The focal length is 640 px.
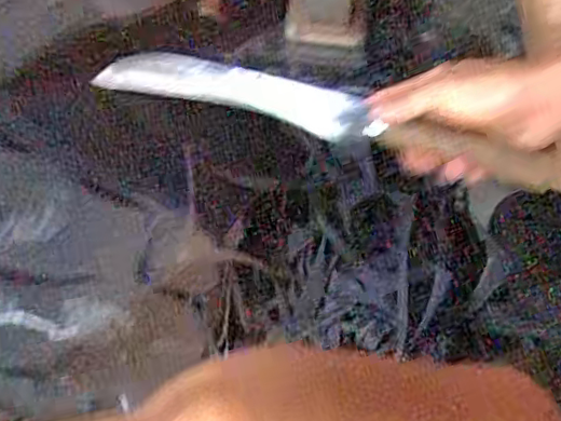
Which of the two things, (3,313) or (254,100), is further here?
(3,313)

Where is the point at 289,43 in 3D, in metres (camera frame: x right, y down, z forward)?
(0.011, -0.188, 0.715)

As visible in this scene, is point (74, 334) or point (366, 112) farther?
point (74, 334)

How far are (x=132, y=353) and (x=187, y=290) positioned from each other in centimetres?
7.4

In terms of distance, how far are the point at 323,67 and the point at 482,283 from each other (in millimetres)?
316

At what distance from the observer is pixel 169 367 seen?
1.976 feet

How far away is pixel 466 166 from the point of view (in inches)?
17.85

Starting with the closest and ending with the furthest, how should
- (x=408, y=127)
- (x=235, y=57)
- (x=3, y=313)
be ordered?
1. (x=408, y=127)
2. (x=3, y=313)
3. (x=235, y=57)

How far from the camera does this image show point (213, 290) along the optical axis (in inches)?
23.70

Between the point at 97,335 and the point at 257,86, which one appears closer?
the point at 257,86

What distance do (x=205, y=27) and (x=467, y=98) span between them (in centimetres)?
42.7

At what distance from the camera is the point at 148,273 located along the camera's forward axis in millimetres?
597

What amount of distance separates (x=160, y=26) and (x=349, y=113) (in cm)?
36.9

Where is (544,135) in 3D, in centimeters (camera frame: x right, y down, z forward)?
(18.3, -5.2, 43.2)

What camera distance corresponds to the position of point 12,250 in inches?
23.10

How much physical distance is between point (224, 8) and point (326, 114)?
0.340m

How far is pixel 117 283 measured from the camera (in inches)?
23.52

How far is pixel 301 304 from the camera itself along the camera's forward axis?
59.9 centimetres

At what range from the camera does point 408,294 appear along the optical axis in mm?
579

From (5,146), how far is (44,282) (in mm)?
125

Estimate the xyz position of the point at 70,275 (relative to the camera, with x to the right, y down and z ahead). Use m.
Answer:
(-0.188, 0.058, 0.594)

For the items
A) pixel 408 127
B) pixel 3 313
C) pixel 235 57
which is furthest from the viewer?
pixel 235 57

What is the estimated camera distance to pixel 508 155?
44.9 cm
